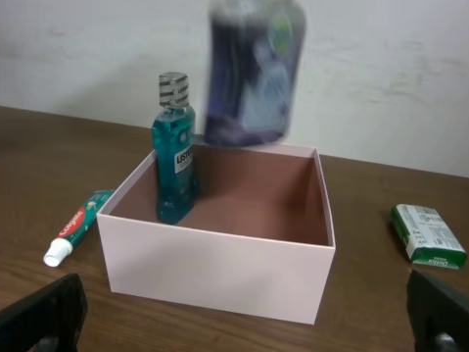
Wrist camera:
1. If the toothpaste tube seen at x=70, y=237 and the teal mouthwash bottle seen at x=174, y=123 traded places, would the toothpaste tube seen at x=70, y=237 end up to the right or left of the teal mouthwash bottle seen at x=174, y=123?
right
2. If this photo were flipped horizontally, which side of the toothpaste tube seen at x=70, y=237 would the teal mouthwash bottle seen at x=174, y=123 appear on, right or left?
left
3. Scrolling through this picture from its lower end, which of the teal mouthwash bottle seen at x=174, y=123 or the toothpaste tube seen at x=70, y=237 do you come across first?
the toothpaste tube
